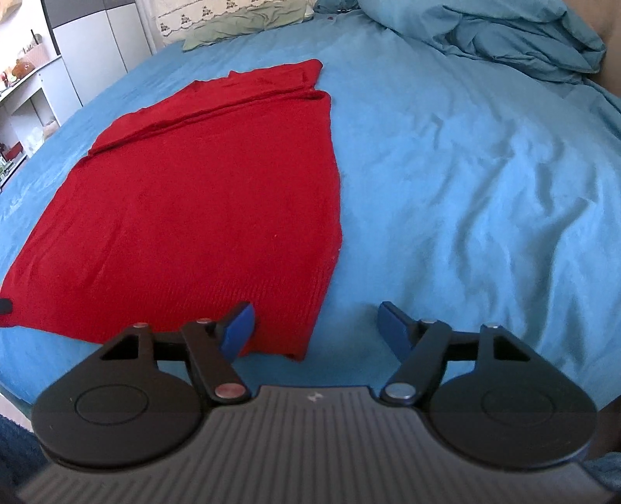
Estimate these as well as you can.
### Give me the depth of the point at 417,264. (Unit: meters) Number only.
0.169

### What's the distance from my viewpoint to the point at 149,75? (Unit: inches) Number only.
29.8

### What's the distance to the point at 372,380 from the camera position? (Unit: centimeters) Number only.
13.0

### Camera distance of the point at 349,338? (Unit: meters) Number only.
0.147

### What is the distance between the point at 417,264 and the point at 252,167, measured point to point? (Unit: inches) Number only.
6.8

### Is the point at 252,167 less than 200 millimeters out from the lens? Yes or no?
No.

